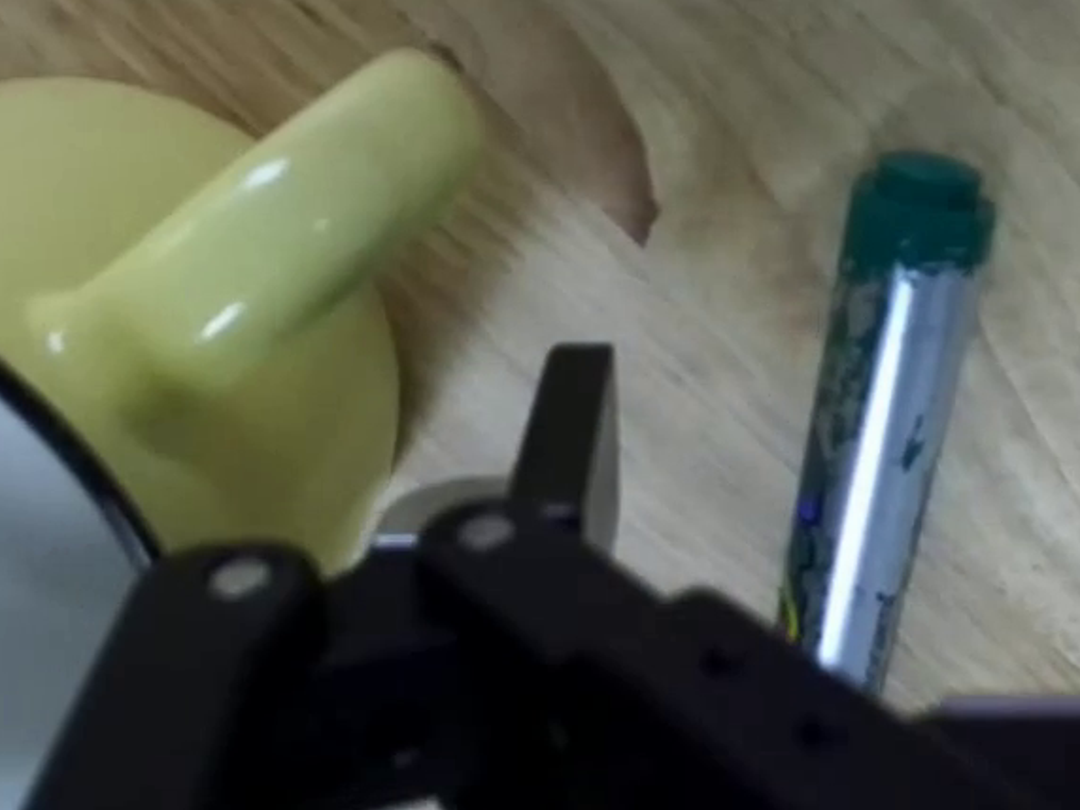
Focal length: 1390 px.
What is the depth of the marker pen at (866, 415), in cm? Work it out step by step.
Real span ≈ 1.8 cm
Endpoints: (815, 405), (944, 432)
Apparent span = √((944 − 815)² + (432 − 405)²) = 132 px
Depth = focal length × real span ÷ apparent span = 1390 × 1.8 ÷ 132 = 19.0 cm
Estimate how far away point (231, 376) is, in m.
0.132
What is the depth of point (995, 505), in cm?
20.8
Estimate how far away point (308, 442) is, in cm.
16.0
